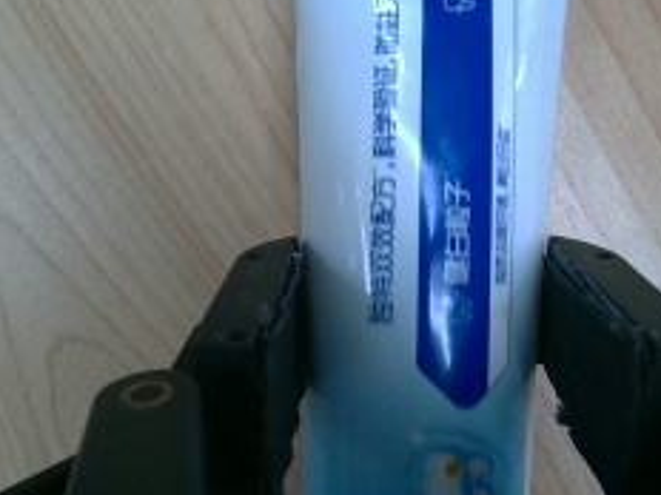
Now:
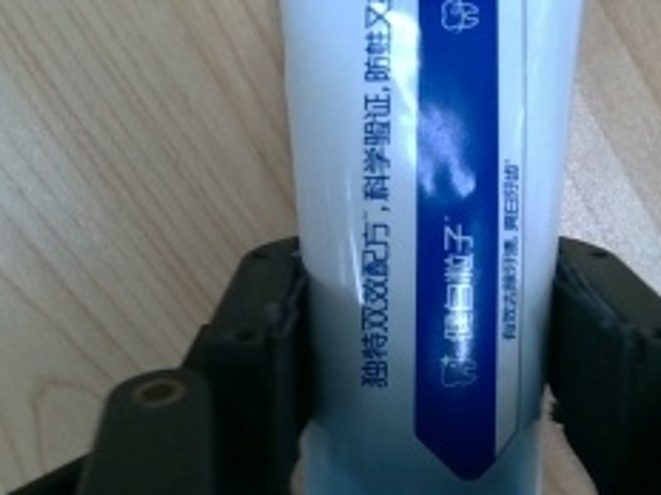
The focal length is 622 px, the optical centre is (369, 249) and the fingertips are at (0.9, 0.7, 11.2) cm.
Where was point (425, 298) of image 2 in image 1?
[426, 245]
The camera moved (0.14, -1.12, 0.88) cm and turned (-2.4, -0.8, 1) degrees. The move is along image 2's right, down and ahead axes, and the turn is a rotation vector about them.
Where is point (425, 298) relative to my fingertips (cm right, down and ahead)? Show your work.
In image 1: (426, 245)
Lens distortion: small
Without the rotation = (426, 245) rotated by (2.4, 0.8, -1) degrees = (435, 218)
Parallax in y = 218 - 298 = -80 px
Pixels from centre = 218 - 249 = -31 px
Depth = (focal length * move down - pixels from centre * move ahead) / parallax = (622 * (-1.12) - (-31) * 0.88) / (-80) = (-696.64 - (-27.28)) / (-80) = -669.36 / (-80) = 8.4 cm
Right of the camera = (x - centre x) * depth / focal length = (425 - 369) * 8.4 / 622 = 0.8 cm
Down from the camera = (y - centre y) * depth / focal length = (298 - 249) * 8.4 / 622 = 0.7 cm
Offset = (right, down, depth) - fingertips = (0.8, 0.7, 8.4) - (0.9, 0.7, 11.2) = (-0.1, 0.0, -2.8) cm
Between the fingers? maybe
